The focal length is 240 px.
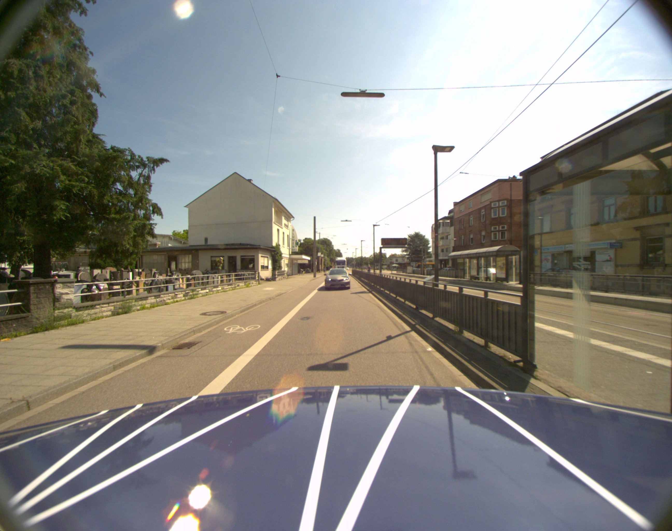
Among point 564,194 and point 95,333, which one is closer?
point 564,194

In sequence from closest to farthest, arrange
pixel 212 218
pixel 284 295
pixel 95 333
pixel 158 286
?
1. pixel 95 333
2. pixel 158 286
3. pixel 284 295
4. pixel 212 218

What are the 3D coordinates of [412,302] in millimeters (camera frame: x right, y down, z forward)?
(2539, 1177, 8017)

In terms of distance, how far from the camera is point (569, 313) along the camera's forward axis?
8.58m

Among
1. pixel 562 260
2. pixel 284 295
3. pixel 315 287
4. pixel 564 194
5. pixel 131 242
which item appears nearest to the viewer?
pixel 564 194

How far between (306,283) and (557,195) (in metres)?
22.5

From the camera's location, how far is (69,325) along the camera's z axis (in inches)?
228

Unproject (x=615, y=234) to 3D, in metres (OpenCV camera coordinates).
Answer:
(23.74, -2.87, 20.11)

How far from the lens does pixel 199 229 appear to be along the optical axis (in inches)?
1243

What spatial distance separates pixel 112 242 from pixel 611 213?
116 feet

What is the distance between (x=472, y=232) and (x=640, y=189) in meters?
44.6

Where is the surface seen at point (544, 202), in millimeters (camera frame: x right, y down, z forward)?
(2514, -792, 2867)

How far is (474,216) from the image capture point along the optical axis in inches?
1640

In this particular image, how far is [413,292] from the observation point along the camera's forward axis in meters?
7.89

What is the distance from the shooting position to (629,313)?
8.71m

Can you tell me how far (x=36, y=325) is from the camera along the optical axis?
16.6ft

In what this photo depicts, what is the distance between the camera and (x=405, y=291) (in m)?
8.91

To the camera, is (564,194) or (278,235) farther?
(278,235)

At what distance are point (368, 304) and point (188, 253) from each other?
23501mm

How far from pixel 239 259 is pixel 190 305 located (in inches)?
643

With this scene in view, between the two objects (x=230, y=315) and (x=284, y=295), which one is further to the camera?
(x=284, y=295)

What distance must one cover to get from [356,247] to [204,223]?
23.1 metres

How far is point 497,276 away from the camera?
20.5 m
